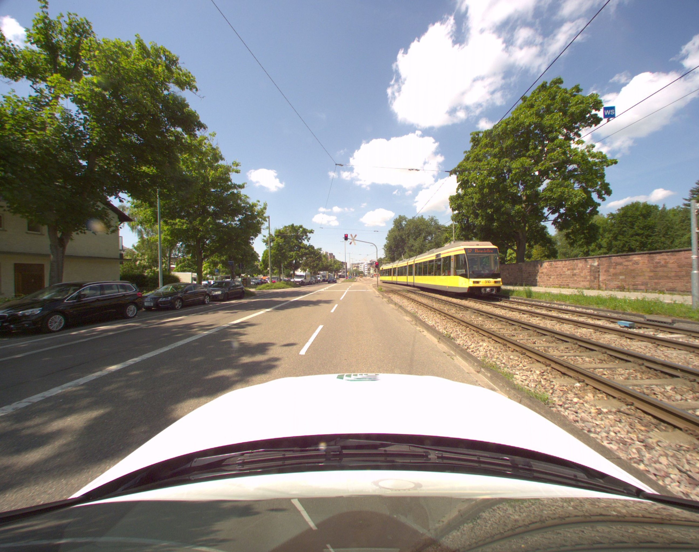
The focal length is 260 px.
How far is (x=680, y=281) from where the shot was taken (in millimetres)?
11763

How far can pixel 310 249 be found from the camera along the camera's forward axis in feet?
165

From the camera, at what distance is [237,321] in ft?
29.1

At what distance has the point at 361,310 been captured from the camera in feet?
37.8

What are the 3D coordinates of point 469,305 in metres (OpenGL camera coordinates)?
(5.56, -1.50, -12.64)

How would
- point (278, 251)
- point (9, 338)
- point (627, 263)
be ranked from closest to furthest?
point (9, 338)
point (627, 263)
point (278, 251)

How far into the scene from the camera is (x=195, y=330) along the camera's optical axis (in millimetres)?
7685

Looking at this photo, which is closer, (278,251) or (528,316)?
(528,316)

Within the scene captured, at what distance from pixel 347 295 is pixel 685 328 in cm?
1670

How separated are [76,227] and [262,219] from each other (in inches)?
529

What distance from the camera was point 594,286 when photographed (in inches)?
628

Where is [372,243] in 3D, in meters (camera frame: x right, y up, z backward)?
(2.09, 3.61, -31.11)

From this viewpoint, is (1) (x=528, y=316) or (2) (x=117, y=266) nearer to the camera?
(1) (x=528, y=316)

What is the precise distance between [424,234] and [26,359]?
69556 millimetres

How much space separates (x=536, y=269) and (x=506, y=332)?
59.3 feet

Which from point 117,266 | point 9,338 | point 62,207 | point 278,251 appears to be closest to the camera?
point 9,338

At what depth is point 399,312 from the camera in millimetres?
11121

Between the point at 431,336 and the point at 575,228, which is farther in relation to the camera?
the point at 575,228

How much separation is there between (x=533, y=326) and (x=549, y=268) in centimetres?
1627

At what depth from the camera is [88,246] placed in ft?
62.2

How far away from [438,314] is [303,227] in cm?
4458

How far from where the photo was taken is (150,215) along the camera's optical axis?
1828cm

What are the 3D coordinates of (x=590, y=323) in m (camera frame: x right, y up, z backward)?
(6.37, -1.31, -7.04)
